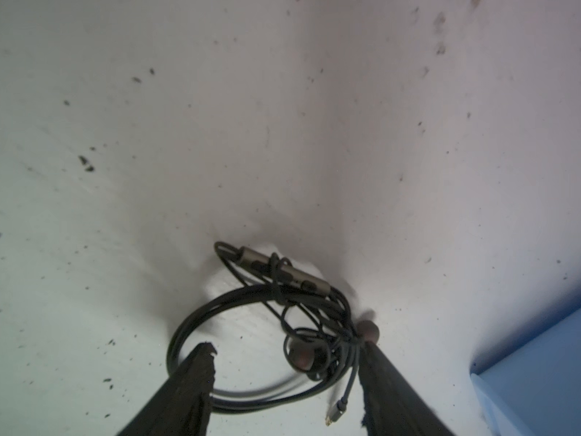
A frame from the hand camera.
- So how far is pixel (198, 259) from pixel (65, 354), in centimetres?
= 6.0
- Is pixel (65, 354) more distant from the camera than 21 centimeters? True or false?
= false
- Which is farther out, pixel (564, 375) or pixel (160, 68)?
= pixel (564, 375)
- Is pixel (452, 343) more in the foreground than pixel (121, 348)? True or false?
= false
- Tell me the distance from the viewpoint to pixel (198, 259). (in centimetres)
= 9.0
